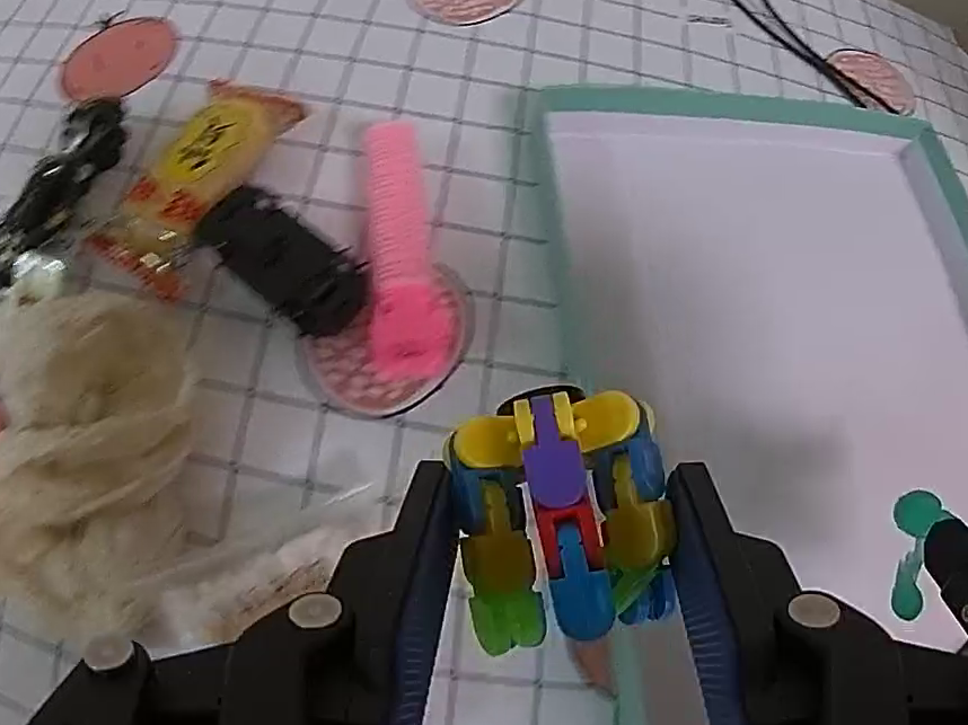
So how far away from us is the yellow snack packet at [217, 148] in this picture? 25.3 cm.
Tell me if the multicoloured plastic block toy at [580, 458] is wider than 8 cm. no
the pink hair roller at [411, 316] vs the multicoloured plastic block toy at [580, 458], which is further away The pink hair roller, by depth.
